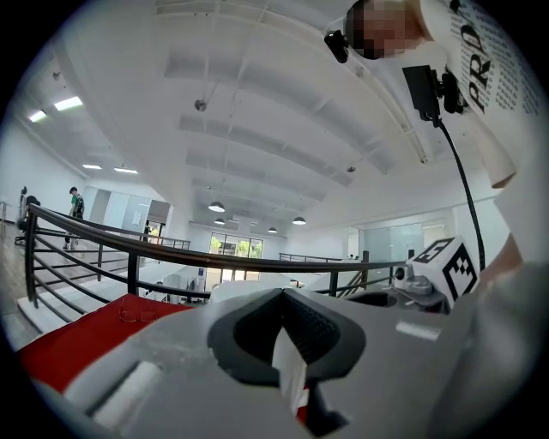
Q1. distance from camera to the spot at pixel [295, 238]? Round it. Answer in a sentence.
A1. Seen from the camera, the spot at pixel [295, 238] lies at a depth of 663 centimetres.

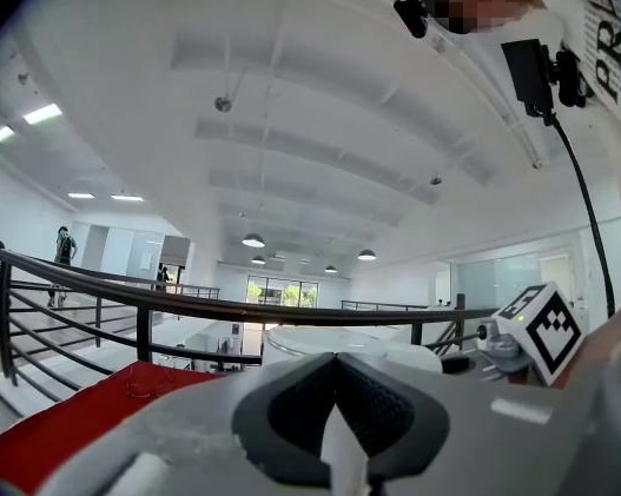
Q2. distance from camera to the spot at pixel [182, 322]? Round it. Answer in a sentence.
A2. Seen from the camera, the spot at pixel [182, 322] lies at a depth of 353 centimetres.

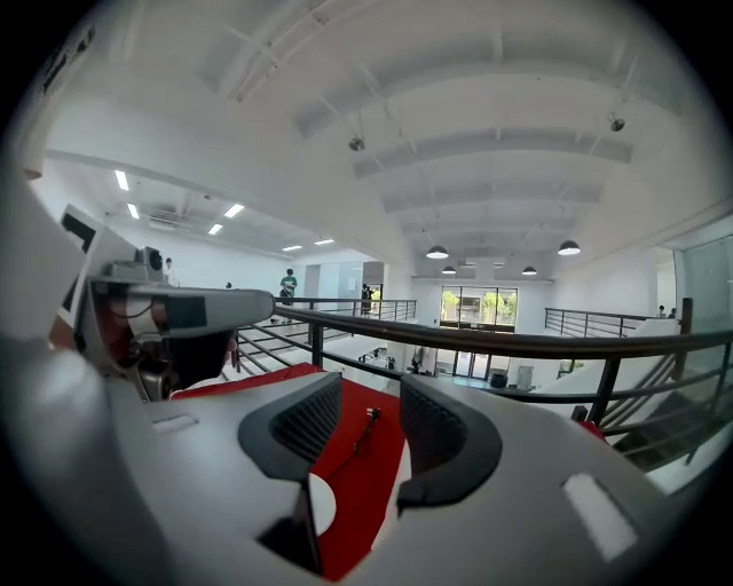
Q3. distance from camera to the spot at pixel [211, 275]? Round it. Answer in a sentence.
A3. Seen from the camera, the spot at pixel [211, 275] lies at a depth of 454 centimetres.

